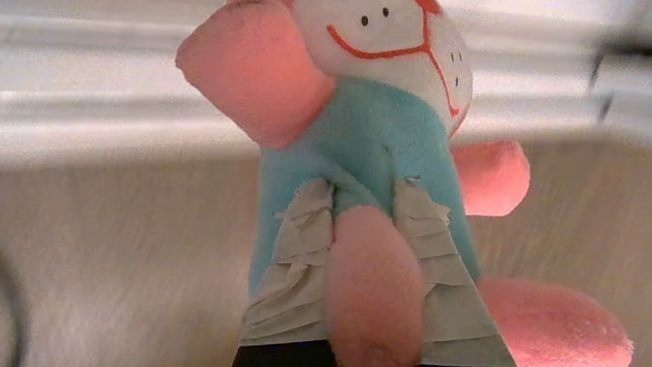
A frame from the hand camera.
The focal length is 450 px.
If you measured straight from the spot at pixel (x=586, y=115) to the spot at pixel (x=32, y=43) with a ruler, what would you get? Roughly is fine.
Answer: Around 547 millimeters.
depth of the spot at pixel (x=117, y=228)
Roughly is fine.
Answer: 382 millimeters from the camera.
Quick sanity check: the spot at pixel (x=32, y=43) more than 470 millimeters out from the camera?
Answer: no
